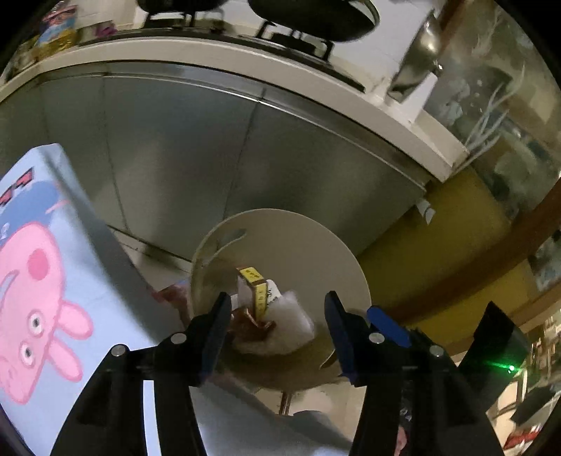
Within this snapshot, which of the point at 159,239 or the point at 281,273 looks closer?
the point at 281,273

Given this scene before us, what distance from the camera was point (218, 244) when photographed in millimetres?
251

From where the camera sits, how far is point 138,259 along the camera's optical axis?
2.442 feet

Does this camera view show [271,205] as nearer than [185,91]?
No

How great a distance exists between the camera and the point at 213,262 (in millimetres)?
255

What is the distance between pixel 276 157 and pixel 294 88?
138mm

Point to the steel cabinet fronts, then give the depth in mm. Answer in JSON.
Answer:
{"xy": [175, 147], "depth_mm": 383}

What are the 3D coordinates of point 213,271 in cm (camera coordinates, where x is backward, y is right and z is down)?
(-26.1, -8.1, 3.8)

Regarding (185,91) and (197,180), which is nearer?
(185,91)

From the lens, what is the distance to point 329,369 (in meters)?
0.20

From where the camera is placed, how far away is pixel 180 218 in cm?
55.8

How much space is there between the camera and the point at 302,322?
31.6 centimetres

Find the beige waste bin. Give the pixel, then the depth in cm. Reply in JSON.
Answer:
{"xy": [315, 245], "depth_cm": 29.6}

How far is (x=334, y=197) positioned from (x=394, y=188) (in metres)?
0.13

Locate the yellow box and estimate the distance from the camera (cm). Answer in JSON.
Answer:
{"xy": [255, 287], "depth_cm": 29.4}

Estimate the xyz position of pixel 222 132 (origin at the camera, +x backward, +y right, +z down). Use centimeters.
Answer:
(-34.8, -10.2, -20.0)

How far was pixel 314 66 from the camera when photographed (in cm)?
28.5

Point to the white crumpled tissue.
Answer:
[290,322]

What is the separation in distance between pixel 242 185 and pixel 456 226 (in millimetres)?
435

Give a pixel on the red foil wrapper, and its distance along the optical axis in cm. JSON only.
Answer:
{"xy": [251, 321], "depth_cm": 30.3}

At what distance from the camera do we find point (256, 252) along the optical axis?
0.32 metres

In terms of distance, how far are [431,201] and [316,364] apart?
39.5 cm

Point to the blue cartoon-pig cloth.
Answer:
(42, 266)
